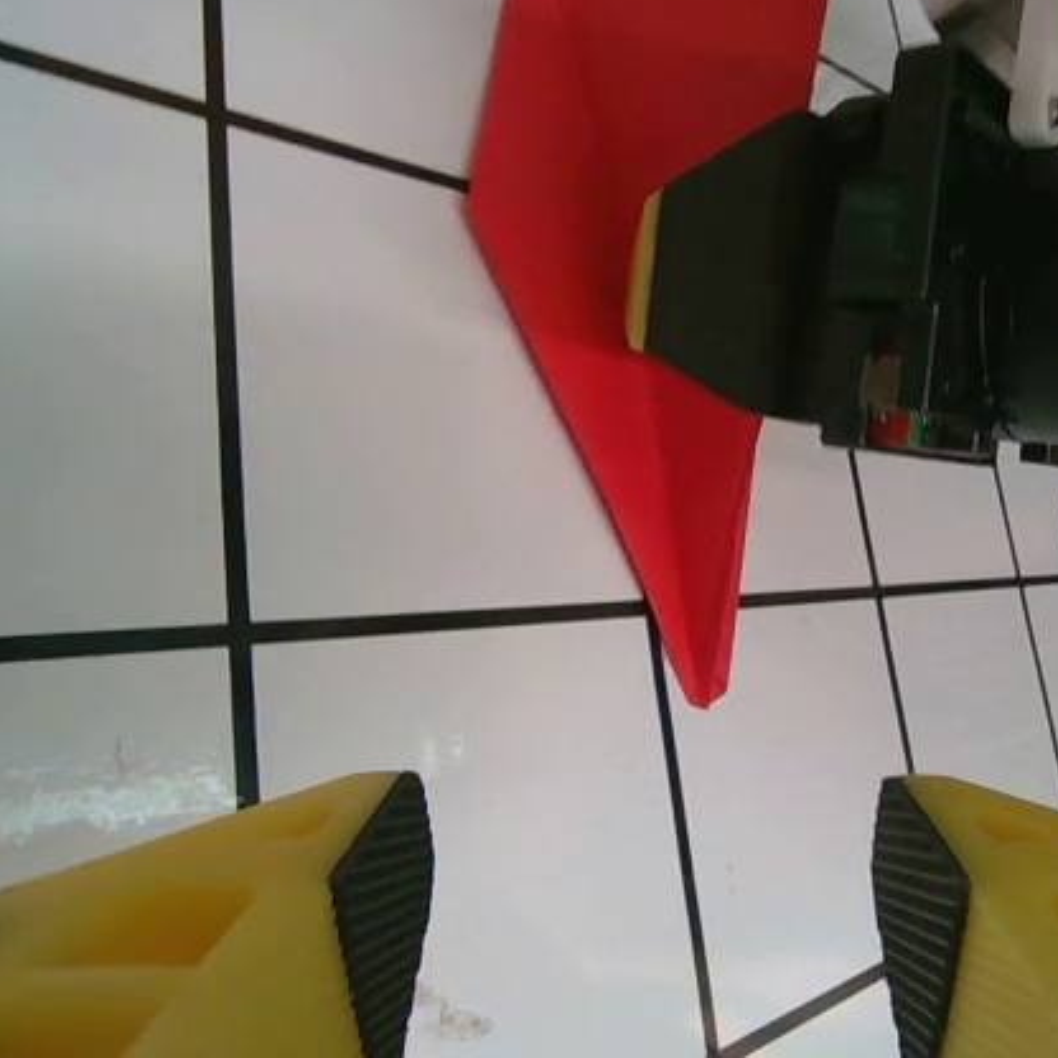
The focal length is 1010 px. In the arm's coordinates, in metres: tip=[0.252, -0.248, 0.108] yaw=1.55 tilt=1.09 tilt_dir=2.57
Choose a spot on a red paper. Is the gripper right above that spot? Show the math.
Red paper: pixel (624, 1)
Where the gripper would land: (206, 839)
Error right in the image ≈ 0.064 m
Error up in the image ≈ 0.204 m
Image right, in the arm's axes = (cos(yaw), sin(yaw)) = (cos(1.55), sin(1.55)) = (0.021, 1.000)
Image up, in the arm's axes = (-sin(yaw), cos(yaw)) = (-1.000, 0.021)
Move = error right × image right + error up × image up = 0.064 × (0.021, 1.000) + 0.204 × (-1.000, 0.021) = (-0.203, 0.068) m
New position = tip + move = (0.252, -0.248) + (-0.203, 0.068) = (0.049, -0.180) m
Length of the move = √((-0.203)² + 0.068²) = 0.214 m
Lined up (within 0.02 m)? 0.214 ≥ 0.02, so no
